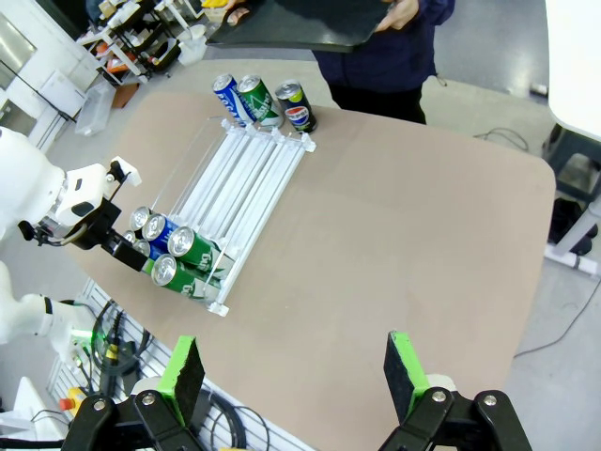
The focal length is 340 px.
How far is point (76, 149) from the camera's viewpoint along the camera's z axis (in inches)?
112.80

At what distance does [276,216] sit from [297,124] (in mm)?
191

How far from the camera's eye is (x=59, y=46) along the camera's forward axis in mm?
2781

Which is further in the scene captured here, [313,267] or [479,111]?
[479,111]

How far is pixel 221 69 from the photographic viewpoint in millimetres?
2444

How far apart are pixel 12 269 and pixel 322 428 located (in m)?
3.76

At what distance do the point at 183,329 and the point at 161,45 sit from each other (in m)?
3.10

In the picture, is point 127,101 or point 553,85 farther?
point 127,101

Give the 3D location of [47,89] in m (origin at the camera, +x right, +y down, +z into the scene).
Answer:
(-2.709, -1.522, 2.669)

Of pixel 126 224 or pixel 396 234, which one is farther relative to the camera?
pixel 126 224

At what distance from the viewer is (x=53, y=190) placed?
1.144ft

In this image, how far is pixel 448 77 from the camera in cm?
170.8

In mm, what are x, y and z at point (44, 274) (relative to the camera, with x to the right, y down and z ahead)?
(-2208, 366, 2320)

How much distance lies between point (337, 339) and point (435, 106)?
5.184 feet

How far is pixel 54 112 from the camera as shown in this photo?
3.13 metres

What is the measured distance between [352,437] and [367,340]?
15.4 centimetres

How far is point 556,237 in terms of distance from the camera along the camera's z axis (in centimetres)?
117.4

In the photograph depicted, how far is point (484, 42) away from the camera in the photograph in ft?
5.67

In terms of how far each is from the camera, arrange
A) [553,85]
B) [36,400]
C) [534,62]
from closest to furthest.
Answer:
1. [553,85]
2. [36,400]
3. [534,62]

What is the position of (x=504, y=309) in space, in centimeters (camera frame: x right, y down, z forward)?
(30.6, 11.6, 43.8)

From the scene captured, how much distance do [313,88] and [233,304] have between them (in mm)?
1750

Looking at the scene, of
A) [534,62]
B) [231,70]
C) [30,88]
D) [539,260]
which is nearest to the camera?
[539,260]

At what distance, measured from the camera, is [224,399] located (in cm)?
67.3
